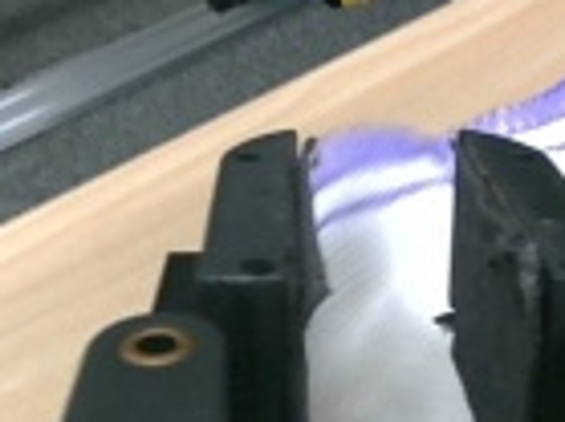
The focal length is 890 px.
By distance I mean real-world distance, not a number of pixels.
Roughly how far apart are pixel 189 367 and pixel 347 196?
0.236ft

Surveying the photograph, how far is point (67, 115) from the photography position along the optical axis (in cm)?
119.5

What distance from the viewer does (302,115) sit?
1.235 feet

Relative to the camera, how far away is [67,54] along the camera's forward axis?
1.27 metres

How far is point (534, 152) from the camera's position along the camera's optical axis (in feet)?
0.32

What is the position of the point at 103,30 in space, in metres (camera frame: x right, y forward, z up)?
(-0.266, 1.312, 0.272)

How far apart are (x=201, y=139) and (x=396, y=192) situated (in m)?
0.23

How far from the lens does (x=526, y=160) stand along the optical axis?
0.10 meters

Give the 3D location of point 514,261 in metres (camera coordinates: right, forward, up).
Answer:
(0.021, 0.079, -0.004)

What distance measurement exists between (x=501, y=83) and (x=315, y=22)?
3.240 feet

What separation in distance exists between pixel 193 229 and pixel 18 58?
1.01m

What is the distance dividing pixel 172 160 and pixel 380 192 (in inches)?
8.96

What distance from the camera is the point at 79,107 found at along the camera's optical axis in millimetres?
1200

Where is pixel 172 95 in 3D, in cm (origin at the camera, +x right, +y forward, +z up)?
(-15.4, 124.7, 16.5)

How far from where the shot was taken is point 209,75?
1.27 m

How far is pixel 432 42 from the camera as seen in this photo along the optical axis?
1.348ft

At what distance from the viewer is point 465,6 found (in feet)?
1.41
